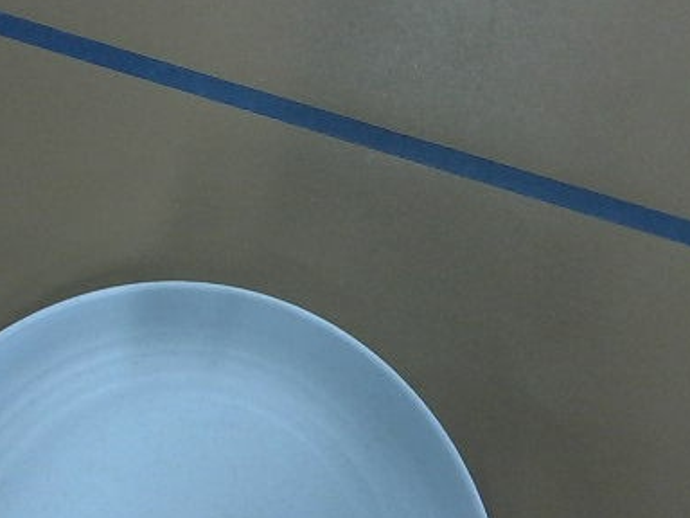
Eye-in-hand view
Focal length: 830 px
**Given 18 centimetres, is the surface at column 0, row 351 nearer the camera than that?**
No

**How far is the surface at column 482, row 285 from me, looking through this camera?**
Around 33.7 centimetres

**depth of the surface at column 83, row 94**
Around 34.1 centimetres

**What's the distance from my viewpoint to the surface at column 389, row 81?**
Around 35.0 centimetres

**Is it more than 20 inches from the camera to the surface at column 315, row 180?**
No

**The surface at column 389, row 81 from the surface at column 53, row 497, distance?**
Around 21.1 centimetres

